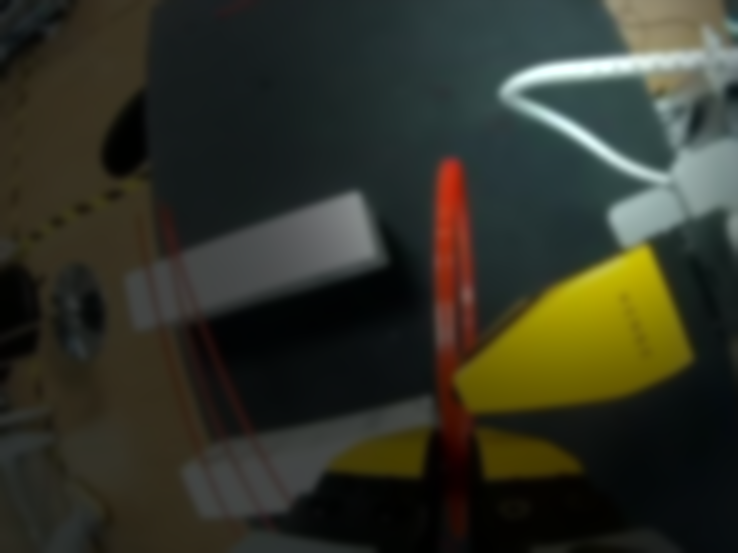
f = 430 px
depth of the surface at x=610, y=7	1197 millimetres
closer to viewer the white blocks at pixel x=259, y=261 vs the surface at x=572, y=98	The white blocks at pixel x=259, y=261
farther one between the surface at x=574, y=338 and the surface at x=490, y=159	The surface at x=490, y=159
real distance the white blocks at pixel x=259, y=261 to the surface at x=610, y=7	1610 millimetres
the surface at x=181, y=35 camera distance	558 millimetres
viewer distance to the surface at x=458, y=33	488 millimetres
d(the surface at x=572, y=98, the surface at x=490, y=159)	138 millimetres
